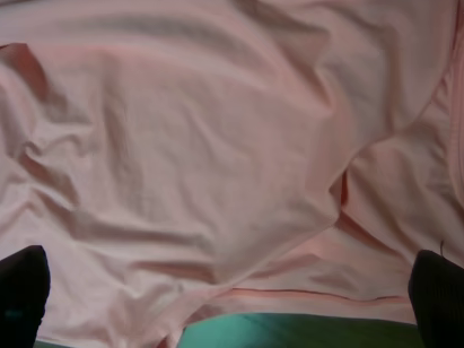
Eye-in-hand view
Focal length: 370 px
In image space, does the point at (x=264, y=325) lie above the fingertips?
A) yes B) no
B)
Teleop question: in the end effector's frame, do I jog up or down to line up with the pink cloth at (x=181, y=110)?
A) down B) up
A)
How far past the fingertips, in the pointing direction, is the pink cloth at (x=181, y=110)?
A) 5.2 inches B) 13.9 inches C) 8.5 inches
C)
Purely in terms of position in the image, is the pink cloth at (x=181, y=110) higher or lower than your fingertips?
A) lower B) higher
B)
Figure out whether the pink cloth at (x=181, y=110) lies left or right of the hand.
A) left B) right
A)
